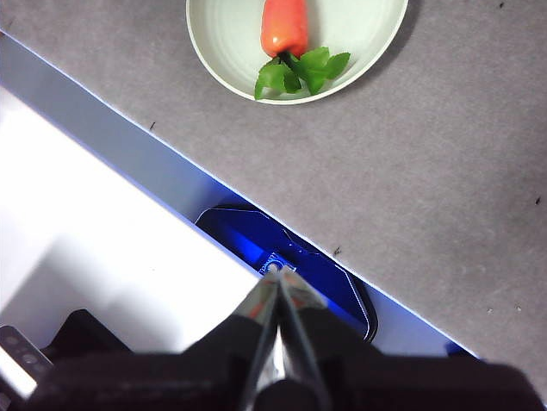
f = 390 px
Prompt: What's the distance to the spot at x=167, y=277 from the camera position? Answer in cm.
Response: 37.6 cm

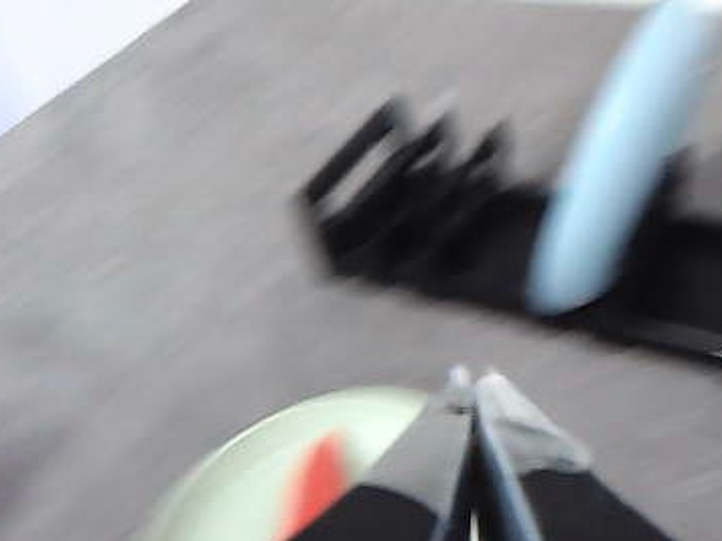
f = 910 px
Prompt: What's the distance to the spot at x=428, y=341 from the camera position? Answer in cm.
Response: 60.3 cm

